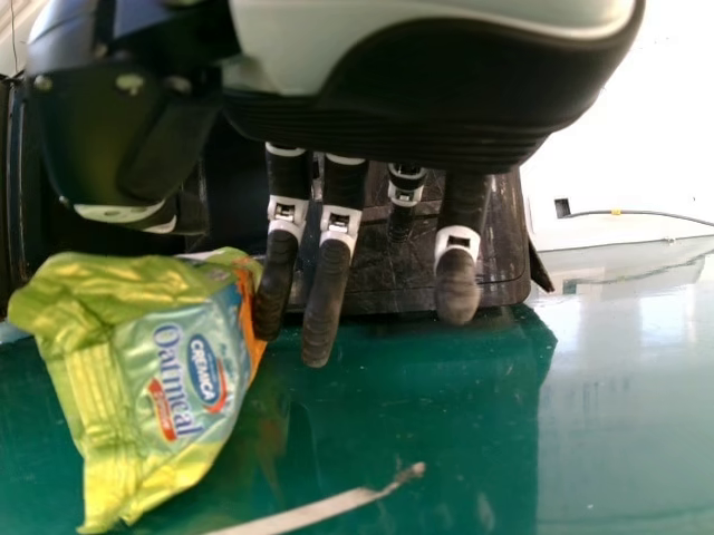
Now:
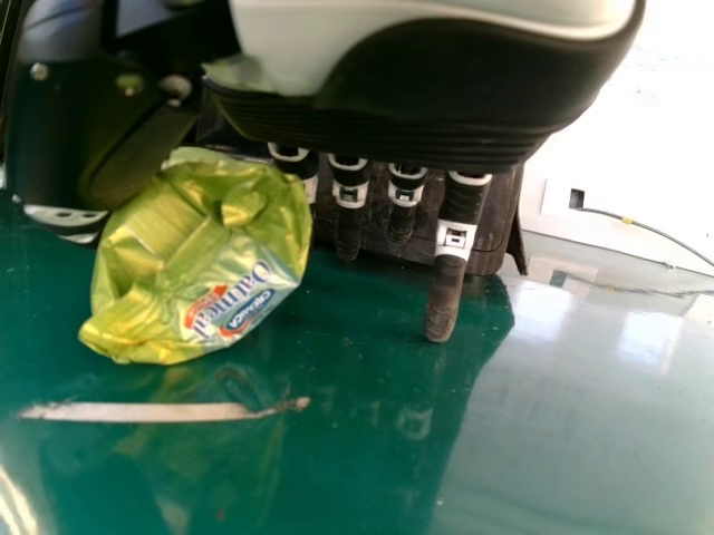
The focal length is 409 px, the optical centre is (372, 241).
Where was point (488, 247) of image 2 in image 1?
[512, 276]
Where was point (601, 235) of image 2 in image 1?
[596, 234]
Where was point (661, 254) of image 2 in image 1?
[657, 232]
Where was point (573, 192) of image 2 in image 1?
[557, 202]
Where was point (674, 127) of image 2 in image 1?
[631, 110]
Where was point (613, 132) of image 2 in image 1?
[576, 134]
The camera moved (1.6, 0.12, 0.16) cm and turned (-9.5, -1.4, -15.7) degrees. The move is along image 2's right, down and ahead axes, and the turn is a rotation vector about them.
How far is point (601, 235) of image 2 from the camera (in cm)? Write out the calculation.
Match in image 1: (596, 234)
Lens distortion: too large to triangulate
Estimated depth ≈ 61.8 cm
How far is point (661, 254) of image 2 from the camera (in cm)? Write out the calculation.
Match in image 1: (657, 232)
Lens distortion: too large to triangulate
Estimated depth ≈ 57.5 cm
